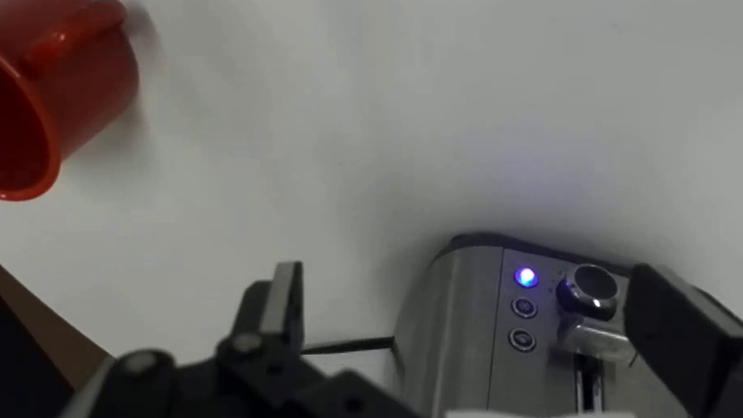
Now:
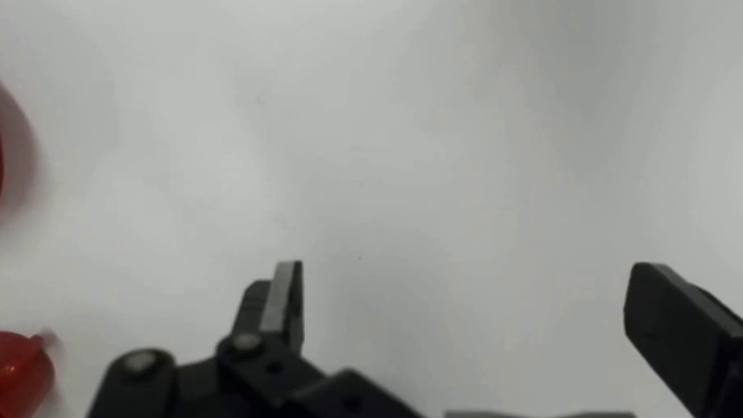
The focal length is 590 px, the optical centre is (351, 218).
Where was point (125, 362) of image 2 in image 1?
on the gripper
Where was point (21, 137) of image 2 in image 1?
out of view
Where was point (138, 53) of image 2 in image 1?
out of view
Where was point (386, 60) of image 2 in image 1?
out of view
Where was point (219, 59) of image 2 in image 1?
out of view
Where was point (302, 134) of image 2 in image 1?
out of view
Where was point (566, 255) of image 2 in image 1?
out of view
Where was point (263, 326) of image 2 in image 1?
on the gripper
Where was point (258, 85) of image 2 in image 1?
out of view
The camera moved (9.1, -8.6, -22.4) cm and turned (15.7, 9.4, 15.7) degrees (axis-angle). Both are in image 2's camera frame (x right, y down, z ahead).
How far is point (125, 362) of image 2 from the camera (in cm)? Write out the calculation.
In image 1: it moves with the camera, so can't triangulate
Estimated depth ≈ 10.6 cm
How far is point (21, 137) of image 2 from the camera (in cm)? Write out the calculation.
In image 1: out of view, so can't triangulate
Estimated depth ≈ 43.9 cm
